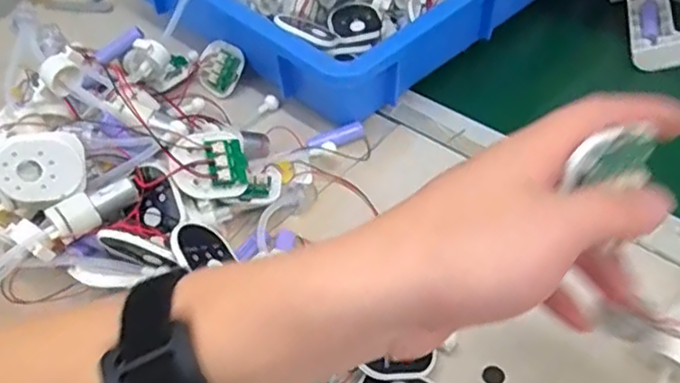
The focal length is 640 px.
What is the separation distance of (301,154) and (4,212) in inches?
8.87

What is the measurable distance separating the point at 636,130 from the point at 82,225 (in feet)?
1.165

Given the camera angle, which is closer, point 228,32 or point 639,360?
point 639,360

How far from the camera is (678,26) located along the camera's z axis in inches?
23.83

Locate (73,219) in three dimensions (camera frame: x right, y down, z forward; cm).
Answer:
(-18.3, 2.0, 44.1)

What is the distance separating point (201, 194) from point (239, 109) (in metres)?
0.190

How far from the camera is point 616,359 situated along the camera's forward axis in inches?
15.32

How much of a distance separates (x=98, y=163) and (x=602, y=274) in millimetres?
357

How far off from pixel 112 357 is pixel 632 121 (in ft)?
0.694

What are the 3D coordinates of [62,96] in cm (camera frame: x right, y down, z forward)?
(-21.3, -7.3, 49.4)

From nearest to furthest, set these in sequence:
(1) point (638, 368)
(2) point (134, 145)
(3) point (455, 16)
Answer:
1. (1) point (638, 368)
2. (2) point (134, 145)
3. (3) point (455, 16)

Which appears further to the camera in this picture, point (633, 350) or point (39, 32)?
point (39, 32)

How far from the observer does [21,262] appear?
0.441 meters

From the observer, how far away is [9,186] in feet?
1.432

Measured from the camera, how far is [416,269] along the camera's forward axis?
20.5 cm

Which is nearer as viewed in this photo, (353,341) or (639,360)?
(353,341)

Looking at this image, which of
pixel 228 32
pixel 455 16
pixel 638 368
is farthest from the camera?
pixel 228 32

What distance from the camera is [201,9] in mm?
680

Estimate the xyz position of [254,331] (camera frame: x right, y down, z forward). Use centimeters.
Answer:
(-2.8, 4.7, 21.4)

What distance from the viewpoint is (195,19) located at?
26.67 inches

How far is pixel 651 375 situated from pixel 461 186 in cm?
24.2

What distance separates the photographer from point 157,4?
0.697 metres

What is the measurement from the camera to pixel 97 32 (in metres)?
0.786
